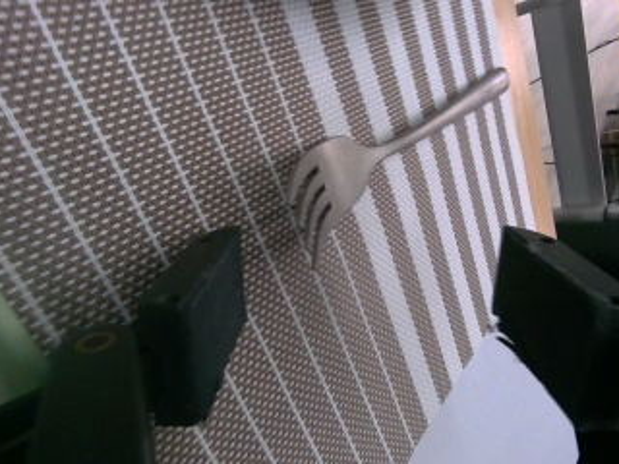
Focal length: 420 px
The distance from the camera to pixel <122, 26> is 8.8cm.
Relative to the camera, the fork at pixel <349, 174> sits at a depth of 13.4cm.
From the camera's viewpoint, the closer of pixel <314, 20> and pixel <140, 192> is pixel <140, 192>.
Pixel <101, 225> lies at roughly 8.7cm from the camera.
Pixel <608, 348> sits 6.4cm from the camera.
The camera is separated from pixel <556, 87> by 155.8cm.
